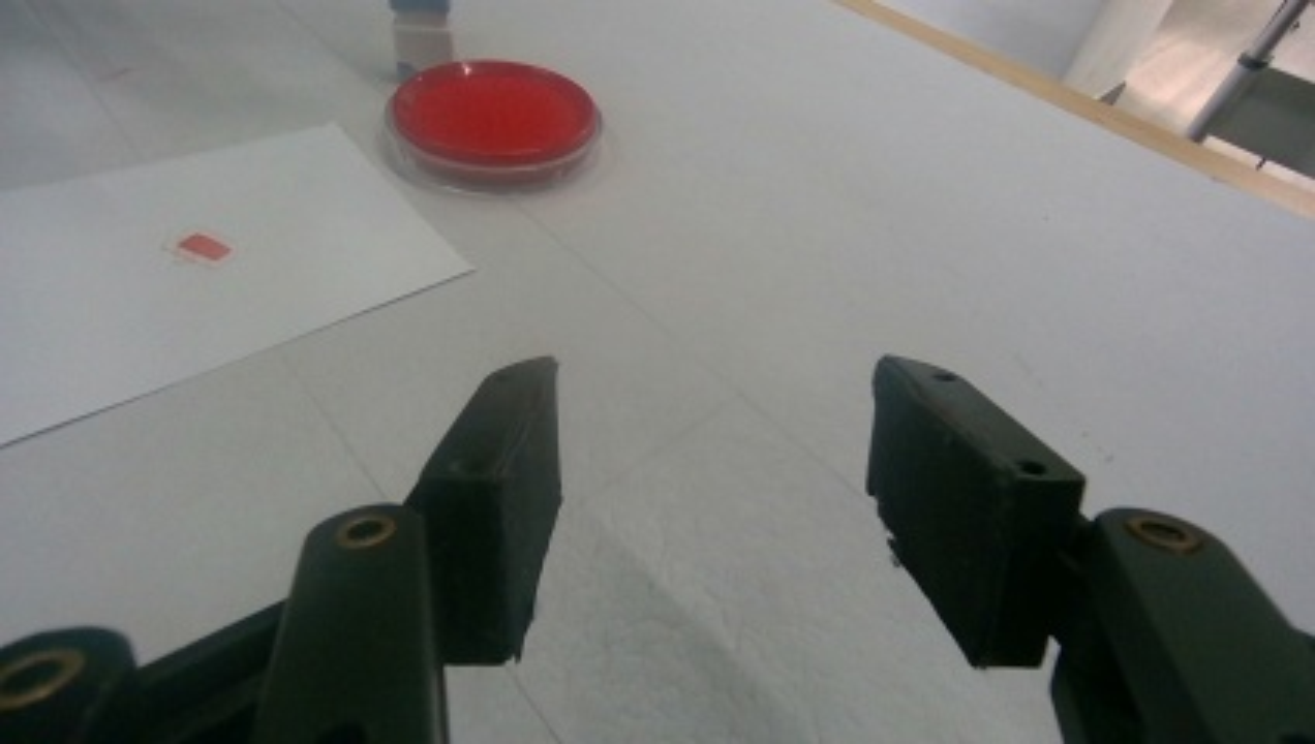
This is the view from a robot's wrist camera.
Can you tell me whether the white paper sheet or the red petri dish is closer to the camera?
the white paper sheet
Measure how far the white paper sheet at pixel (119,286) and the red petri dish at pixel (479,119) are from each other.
12.6 cm
